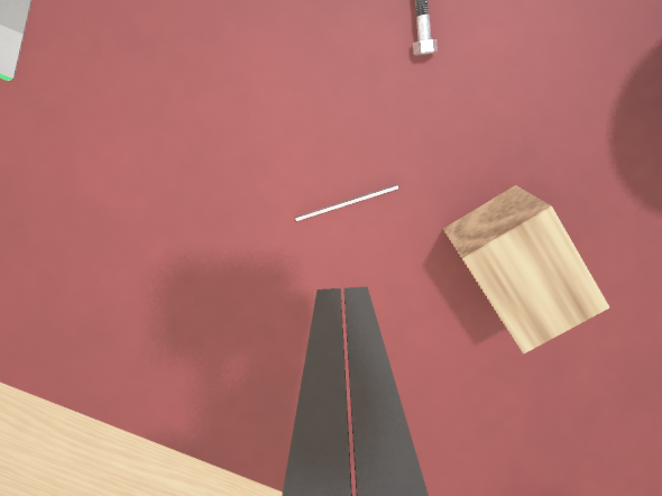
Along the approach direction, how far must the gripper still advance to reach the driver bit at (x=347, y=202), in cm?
8.9 centimetres.

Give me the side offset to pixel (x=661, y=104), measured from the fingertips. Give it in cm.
Right 15.3 centimetres.

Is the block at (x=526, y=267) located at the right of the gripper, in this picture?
Yes.

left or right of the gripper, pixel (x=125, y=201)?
Left.

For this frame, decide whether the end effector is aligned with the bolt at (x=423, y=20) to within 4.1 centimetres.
No.

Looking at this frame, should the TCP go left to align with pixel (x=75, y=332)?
Yes.

